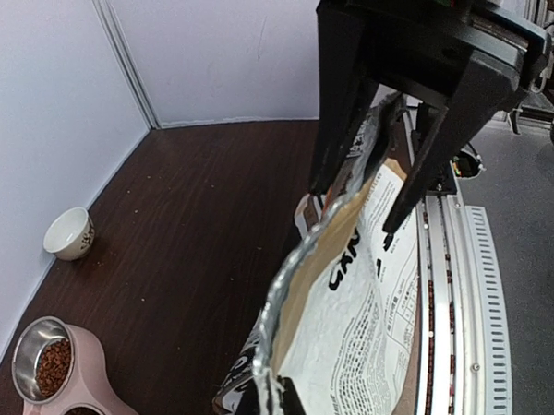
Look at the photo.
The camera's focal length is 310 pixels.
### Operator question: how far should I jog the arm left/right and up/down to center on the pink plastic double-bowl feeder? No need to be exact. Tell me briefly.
0.24 m left and 0.24 m down, roughly.

